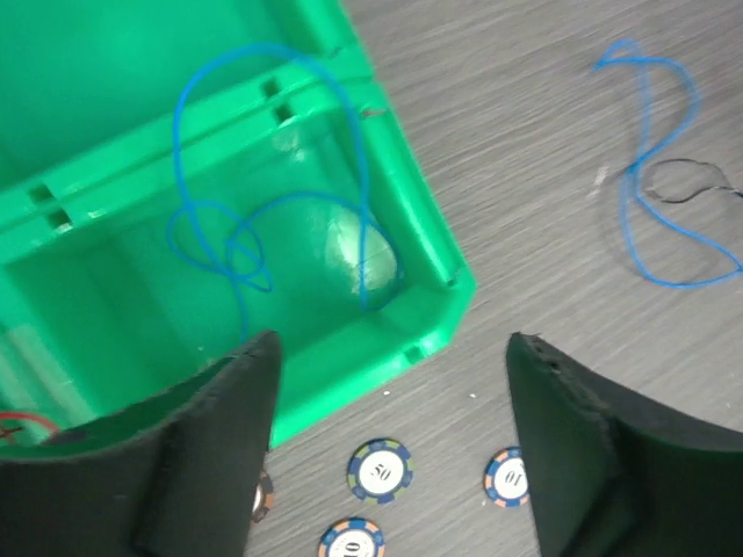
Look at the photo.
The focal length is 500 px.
- if the fingers only open to 20 millimeters, is the poker chip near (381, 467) narrow enough for them?
- no
- For the green bin tray near (118, 318) to end up at the poker chip, does it shift right or left?
- right
- To get to the green bin tray near (118, 318), does the poker chip need to travel up or down in the frame?
- up
